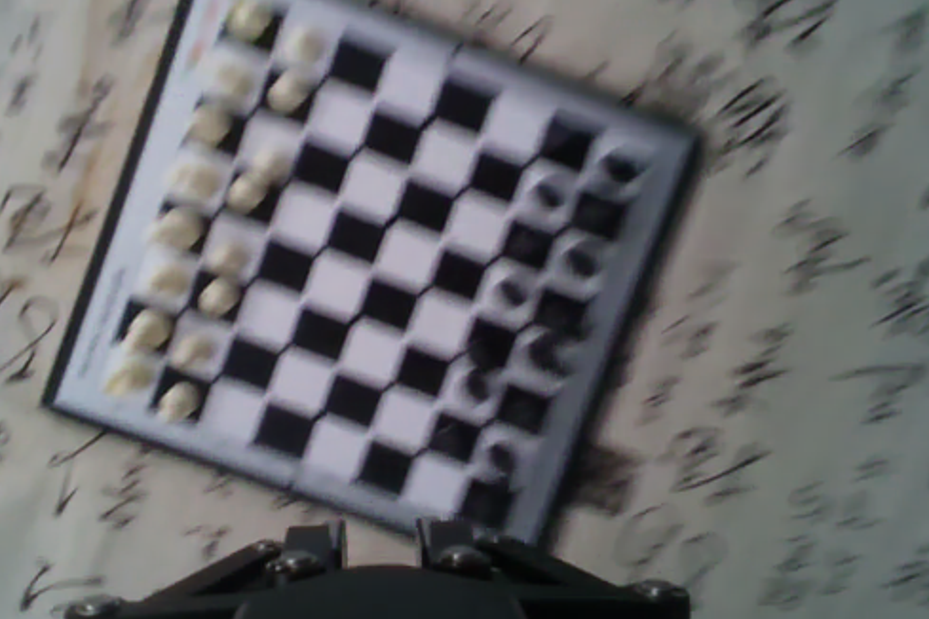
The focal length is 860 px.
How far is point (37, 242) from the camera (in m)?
0.367
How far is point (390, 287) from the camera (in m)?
0.357
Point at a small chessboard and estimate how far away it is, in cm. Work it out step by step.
Position in the image: (394, 204)
Edge pixels: (122, 175), (614, 346)
Span in the image = √((614 - 122)² + (346 - 175)²) = 521 px
Actual span ≈ 21.6 cm
Depth = focal length × actual span / span in the image = 860 × 21.6 / 521 = 35.7 cm
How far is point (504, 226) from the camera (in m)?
0.356
